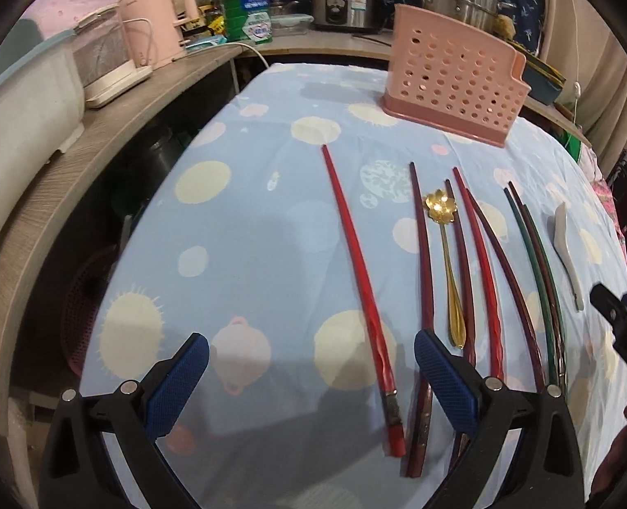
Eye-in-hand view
Which would the camera see as farther away: the spot at pixel column 289, row 290 or the pink perforated utensil holder at column 453, row 81?

The pink perforated utensil holder at column 453, row 81.

Depth of the wooden shelf at column 116, row 124 minus depth of the gold flower-shaped spoon at column 444, row 243? Report lengths in mm.

46 millimetres.

Which is closer to the camera if you compare the spot at pixel column 307, row 43 and the spot at pixel column 471, row 121?

The spot at pixel column 471, row 121.

What distance separates the gold flower-shaped spoon at column 444, row 243 from the wooden shelf at column 116, row 124? Report lengths in mm.

378 millimetres.

The spot at pixel column 347, row 228: how much farther than the spot at pixel column 409, row 376? Report lengths in mm.

48 millimetres.

Of the two, the spot at pixel column 226, row 434 and the spot at pixel column 280, row 175, which is closest to the camera?

The spot at pixel column 226, row 434.

